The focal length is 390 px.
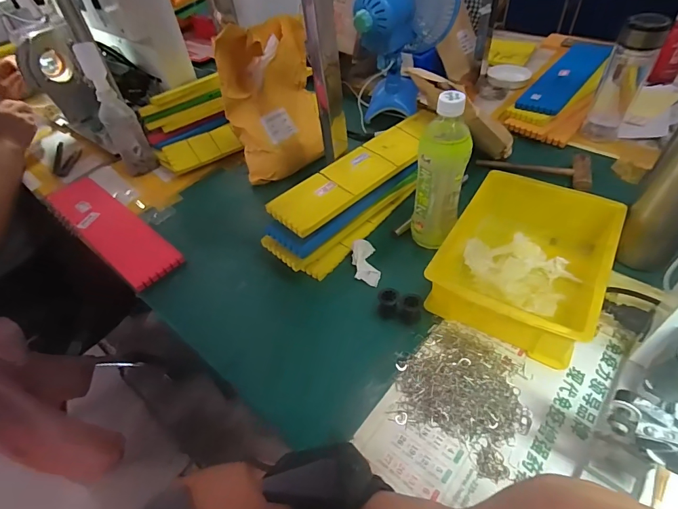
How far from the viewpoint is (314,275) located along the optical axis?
55.4 cm

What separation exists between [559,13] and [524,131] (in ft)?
4.508

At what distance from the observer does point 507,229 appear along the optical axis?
1.821 ft

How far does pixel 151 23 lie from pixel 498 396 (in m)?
0.873

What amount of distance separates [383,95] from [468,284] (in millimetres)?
494

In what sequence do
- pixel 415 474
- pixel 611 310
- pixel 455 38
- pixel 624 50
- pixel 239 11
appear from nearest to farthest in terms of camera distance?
1. pixel 415 474
2. pixel 611 310
3. pixel 624 50
4. pixel 455 38
5. pixel 239 11

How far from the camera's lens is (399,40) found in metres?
0.702

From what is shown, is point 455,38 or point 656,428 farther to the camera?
point 455,38

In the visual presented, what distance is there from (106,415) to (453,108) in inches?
52.43

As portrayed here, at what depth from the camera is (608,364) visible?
0.435m

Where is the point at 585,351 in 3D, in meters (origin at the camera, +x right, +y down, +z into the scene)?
(0.285, 0.112, 0.450)

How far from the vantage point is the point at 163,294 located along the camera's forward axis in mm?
555

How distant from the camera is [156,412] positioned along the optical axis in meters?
1.184

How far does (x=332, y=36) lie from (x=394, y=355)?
0.403 metres

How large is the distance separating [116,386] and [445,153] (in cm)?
126.0

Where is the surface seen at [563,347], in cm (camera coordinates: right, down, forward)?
(24.5, 10.2, 42.6)

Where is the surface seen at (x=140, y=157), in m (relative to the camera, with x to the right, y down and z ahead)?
(-0.381, -0.187, 0.747)

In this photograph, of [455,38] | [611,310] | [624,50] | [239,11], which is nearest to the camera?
[611,310]

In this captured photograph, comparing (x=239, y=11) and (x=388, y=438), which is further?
(x=239, y=11)

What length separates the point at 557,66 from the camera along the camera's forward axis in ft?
2.773

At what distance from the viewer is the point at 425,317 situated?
500 millimetres

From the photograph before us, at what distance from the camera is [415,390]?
0.429 m

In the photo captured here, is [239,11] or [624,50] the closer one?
[624,50]
